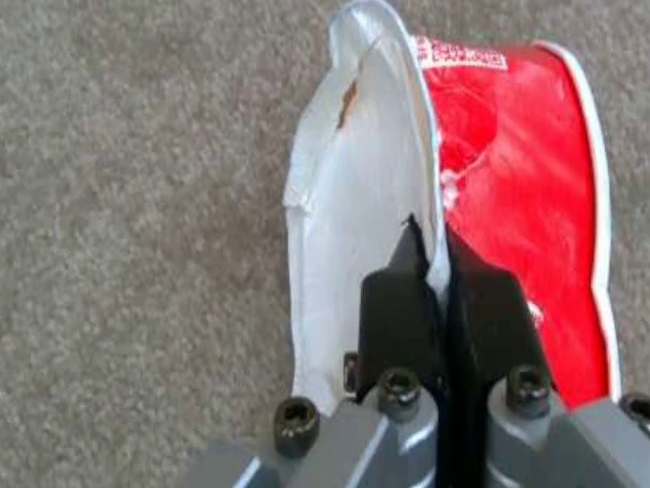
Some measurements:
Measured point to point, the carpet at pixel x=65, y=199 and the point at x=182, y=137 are 48 mm apart.
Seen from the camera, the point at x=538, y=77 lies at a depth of 174 mm.
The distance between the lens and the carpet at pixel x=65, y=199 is 218 mm.
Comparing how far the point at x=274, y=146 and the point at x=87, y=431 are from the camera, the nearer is the point at x=87, y=431.
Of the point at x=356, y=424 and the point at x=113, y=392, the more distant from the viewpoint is the point at x=113, y=392.
